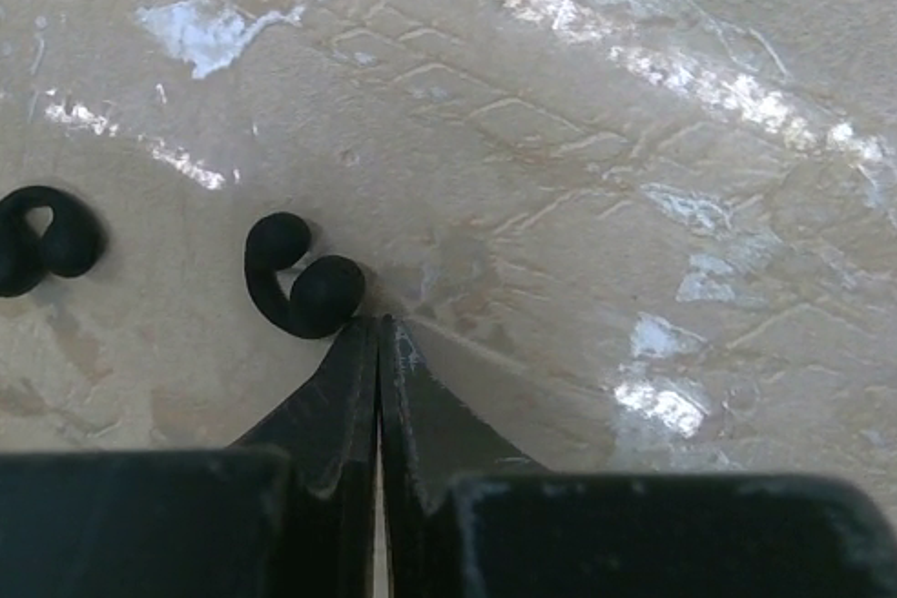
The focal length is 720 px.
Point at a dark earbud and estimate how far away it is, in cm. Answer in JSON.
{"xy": [10, 256], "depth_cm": 15.1}
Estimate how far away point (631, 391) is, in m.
0.146
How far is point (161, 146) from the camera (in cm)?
15.2
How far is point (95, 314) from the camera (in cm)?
16.2
